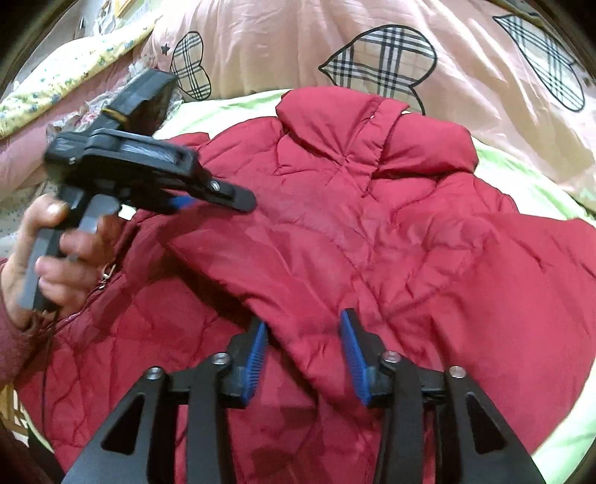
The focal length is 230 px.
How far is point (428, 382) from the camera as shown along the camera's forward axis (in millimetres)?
66

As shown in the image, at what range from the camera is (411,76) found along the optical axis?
9.02 inches

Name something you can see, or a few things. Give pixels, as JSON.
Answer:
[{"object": "lime green sheet", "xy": [529, 186]}, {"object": "red quilted jacket", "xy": [373, 231]}]

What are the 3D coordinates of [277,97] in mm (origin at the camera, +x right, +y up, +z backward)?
(-41, 276, -337)

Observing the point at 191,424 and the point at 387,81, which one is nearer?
the point at 191,424

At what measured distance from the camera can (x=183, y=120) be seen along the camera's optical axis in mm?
394

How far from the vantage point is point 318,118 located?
242mm

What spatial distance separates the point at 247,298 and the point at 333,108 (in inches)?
9.55

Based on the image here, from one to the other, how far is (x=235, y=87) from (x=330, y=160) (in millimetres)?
334

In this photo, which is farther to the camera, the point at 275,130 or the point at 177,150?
the point at 275,130

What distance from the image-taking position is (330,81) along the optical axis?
11.90 inches

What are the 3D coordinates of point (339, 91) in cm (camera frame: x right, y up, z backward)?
(5.2, 21.1, -24.1)

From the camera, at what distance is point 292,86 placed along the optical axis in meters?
0.337

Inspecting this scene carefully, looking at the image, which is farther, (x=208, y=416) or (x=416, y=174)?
(x=416, y=174)

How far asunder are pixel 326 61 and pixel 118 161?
13.81 inches

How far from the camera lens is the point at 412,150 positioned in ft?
0.674

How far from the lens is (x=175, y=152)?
4.16 inches

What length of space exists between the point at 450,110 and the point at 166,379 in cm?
41.6
